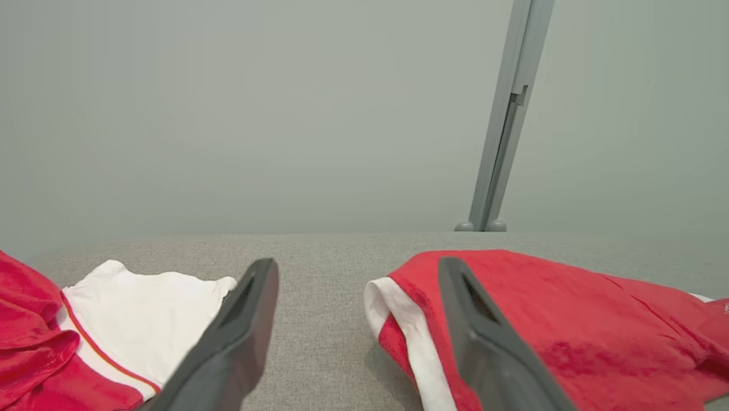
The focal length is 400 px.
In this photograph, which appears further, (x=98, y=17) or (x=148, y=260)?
(x=98, y=17)

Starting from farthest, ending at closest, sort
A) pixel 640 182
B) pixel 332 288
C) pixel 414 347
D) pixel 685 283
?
pixel 640 182 → pixel 685 283 → pixel 332 288 → pixel 414 347

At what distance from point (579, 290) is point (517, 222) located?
559 millimetres

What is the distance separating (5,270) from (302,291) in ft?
0.770

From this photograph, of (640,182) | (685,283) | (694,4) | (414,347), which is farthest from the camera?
(640,182)

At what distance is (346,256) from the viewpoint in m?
0.422

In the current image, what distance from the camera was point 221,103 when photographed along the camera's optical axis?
2.192ft

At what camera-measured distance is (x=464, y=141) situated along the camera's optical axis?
0.739 m

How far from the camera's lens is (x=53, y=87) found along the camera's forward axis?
2.059 ft

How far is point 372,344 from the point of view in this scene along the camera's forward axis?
0.293 m

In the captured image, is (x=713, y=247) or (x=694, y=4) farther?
(x=694, y=4)

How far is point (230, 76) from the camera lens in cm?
65.2

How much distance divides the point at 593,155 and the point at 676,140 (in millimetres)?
170

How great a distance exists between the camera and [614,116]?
75.2cm

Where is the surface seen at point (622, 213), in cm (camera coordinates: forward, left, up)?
(84.5, -55.0, -1.7)

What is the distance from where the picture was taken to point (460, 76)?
0.692 m

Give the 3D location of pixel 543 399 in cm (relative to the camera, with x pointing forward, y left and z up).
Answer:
(6.2, -2.9, -3.1)

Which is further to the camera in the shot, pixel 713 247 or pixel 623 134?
pixel 623 134

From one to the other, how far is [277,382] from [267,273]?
19.5cm

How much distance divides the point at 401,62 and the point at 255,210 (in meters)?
0.361

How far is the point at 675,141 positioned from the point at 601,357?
0.755 meters

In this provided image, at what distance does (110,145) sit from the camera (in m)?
0.672

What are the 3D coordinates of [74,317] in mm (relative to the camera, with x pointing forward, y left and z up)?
(301, 223, -86)
